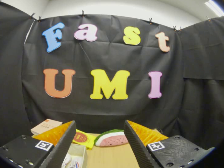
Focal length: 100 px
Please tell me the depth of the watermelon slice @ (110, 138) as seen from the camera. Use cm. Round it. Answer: 58
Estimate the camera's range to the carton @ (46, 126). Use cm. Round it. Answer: 64
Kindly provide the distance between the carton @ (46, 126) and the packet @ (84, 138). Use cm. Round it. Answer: 38
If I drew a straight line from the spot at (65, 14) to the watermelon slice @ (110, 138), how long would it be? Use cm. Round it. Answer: 200
